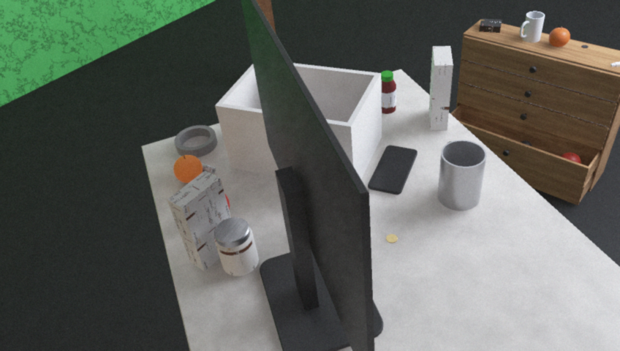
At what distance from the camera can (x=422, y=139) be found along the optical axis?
4.024 feet

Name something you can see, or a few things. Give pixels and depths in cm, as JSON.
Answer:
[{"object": "box", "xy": [440, 87], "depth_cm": 116.8}, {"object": "jar", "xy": [236, 246], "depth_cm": 92.4}, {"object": "monitor", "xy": [312, 213], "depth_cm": 69.2}, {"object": "phone", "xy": [392, 170], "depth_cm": 114.3}]

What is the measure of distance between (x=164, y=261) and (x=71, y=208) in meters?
0.643

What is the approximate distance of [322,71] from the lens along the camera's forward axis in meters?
1.180

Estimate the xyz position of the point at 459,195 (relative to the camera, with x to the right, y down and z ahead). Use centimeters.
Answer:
(28.8, 3.9, 101.8)

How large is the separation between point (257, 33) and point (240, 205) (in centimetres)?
46.3

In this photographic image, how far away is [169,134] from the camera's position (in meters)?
2.877

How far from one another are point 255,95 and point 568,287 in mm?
763

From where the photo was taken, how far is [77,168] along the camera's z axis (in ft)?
8.956

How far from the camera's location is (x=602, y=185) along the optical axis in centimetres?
227.0

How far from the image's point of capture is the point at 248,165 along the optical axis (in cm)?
119.1

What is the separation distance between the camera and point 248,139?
1.135m

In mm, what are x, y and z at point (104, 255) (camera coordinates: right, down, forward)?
(-871, 340, 2248)

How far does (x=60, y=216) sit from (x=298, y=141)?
7.092ft

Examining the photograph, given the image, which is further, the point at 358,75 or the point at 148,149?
the point at 148,149

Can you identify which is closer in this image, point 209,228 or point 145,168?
point 209,228

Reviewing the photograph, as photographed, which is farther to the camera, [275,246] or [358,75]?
[358,75]

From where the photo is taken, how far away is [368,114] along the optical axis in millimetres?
1101
